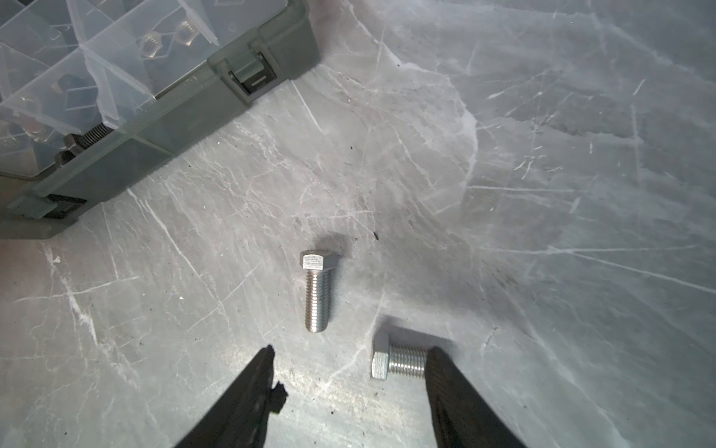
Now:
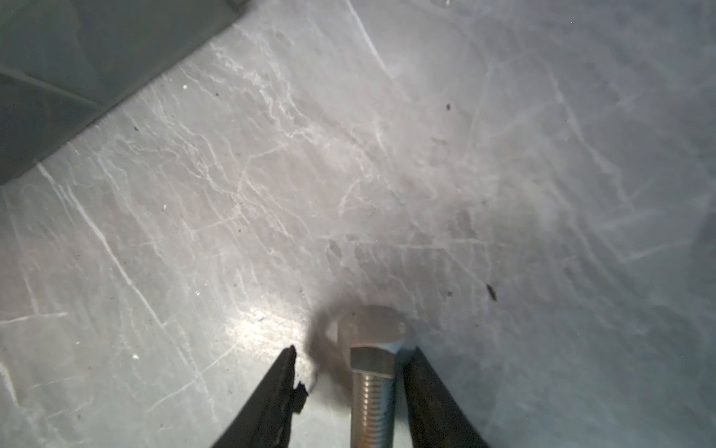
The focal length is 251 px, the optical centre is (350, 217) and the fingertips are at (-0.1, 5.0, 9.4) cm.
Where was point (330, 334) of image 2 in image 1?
[296, 268]
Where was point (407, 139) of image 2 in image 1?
[333, 163]
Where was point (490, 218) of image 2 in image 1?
[373, 199]
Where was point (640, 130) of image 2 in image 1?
[434, 154]
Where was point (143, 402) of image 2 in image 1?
[184, 326]
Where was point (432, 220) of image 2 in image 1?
[346, 202]
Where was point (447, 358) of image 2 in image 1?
[357, 273]
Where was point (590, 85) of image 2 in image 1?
[412, 135]
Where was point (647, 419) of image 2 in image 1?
[451, 292]
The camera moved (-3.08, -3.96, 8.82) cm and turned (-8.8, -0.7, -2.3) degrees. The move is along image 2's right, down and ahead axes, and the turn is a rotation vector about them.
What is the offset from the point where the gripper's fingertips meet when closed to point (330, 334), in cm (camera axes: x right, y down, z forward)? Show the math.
In image 1: (296, 268)
Lens distortion: small
Without the rotation = (296, 268) rotated by (8.8, 0.7, 2.3) degrees = (299, 227)
Disparity in y = 227 - 334 = -107 px
Pixels from centre = 227 - 217 = 10 px
Depth = (focal length * move down - pixels from centre * move ahead) / disparity = (251 * (-3.96) - 10 * 8.82) / (-107) = (-993.96 - 88.2) / (-107) = -1082.16 / (-107) = 10.1 cm
Right of the camera ≈ -0.8 cm
Down from the camera ≈ 4.4 cm
From the fingertips = (right, down, depth) - fingertips = (-0.8, 4.4, 10.1) - (-0.1, 5.0, 9.4) = (-0.7, -0.6, 0.7) cm
If I closed now, would that point be between the fingertips? maybe
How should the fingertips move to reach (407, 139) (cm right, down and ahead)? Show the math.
In image 1: (333, 163)
Lens distortion: small
Without the rotation = (333, 163) rotated by (8.8, 0.7, 2.3) degrees = (338, 120)
Disparity in x = 338 - 407 = -69 px
Pixels from centre = 338 - 350 = -12 px
Depth = (focal length * move right - pixels from centre * move ahead) / disparity = (251 * (-3.08) - (-12) * 8.82) / (-69) = (-773.08 - (-105.84)) / (-69) = -667.24 / (-69) = 9.7 cm
Right of the camera ≈ 2.2 cm
Down from the camera ≈ -2.8 cm
From the fingertips = (right, down, depth) - fingertips = (2.2, -2.8, 9.7) - (-0.1, 5.0, 9.4) = (2.3, -7.8, 0.3) cm
If I closed now, would that point be between the fingertips? no
